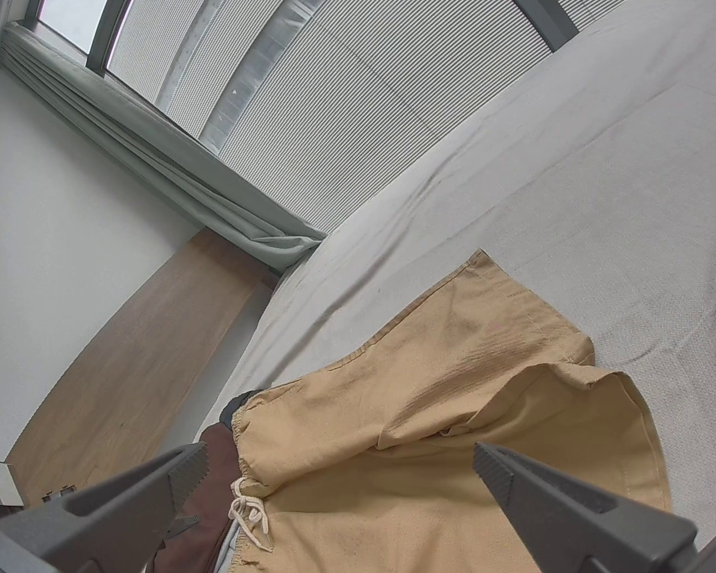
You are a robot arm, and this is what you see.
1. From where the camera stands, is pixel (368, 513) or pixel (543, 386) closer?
pixel (543, 386)
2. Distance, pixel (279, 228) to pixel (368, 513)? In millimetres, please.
1203
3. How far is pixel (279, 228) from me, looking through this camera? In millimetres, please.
1259
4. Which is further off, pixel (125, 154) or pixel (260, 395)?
pixel (125, 154)
